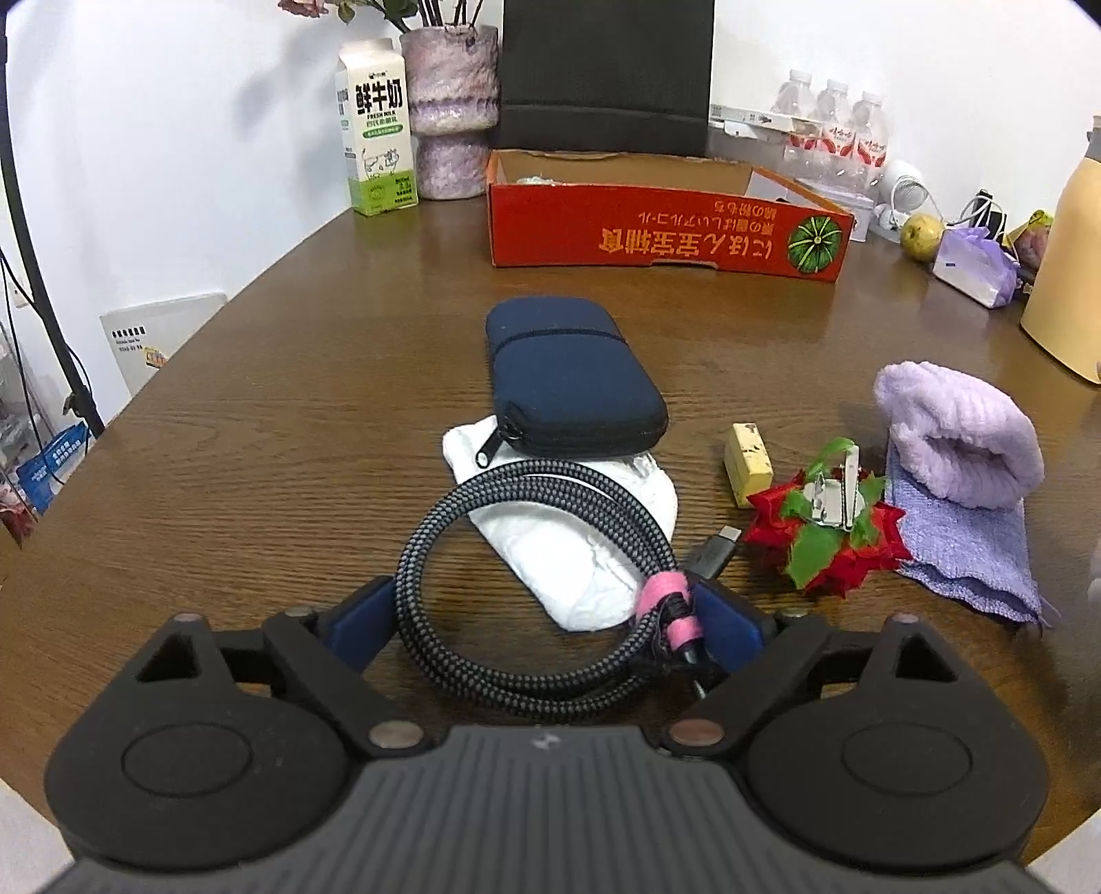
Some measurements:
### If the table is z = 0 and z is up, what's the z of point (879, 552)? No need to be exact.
0.03 m.

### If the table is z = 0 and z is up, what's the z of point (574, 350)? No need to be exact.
0.03 m.

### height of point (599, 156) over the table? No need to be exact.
0.06 m.

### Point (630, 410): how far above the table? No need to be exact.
0.03 m.

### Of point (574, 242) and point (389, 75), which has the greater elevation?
Point (389, 75).

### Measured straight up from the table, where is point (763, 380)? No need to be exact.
0.00 m.

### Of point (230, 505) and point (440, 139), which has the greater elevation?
Point (440, 139).

